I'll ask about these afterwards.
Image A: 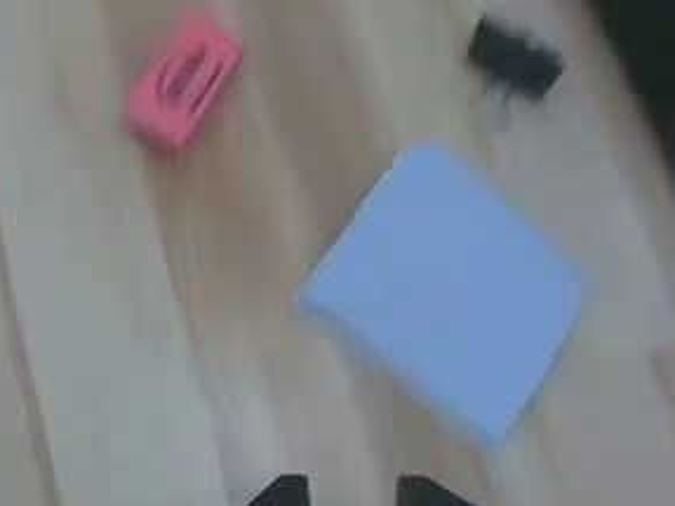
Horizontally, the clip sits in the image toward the right.
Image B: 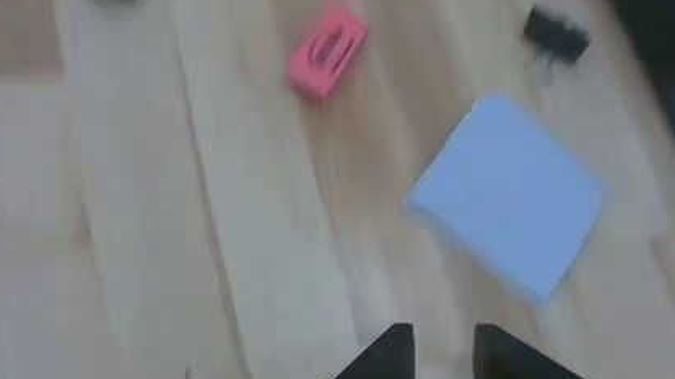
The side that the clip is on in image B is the right.
